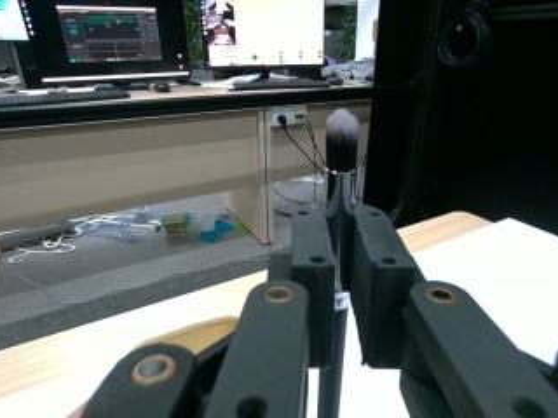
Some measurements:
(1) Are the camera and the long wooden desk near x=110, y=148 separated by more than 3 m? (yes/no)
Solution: No
